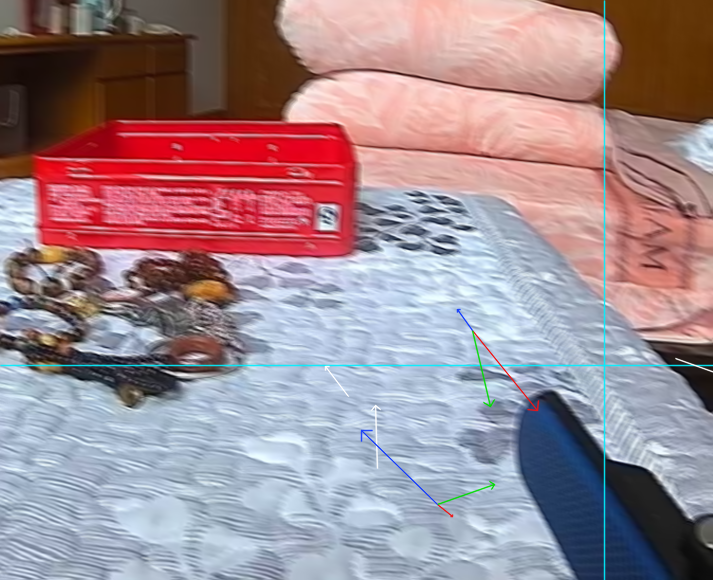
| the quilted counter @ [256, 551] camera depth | 19.4 cm |
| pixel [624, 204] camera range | 96.4 cm |
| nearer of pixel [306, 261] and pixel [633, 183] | Pixel [306, 261] |
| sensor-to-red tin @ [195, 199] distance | 45.2 cm |
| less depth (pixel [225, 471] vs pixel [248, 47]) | Pixel [225, 471] |
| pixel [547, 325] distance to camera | 37.7 cm |
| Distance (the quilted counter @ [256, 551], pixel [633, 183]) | 100.8 cm |
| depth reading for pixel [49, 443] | 23.3 cm |
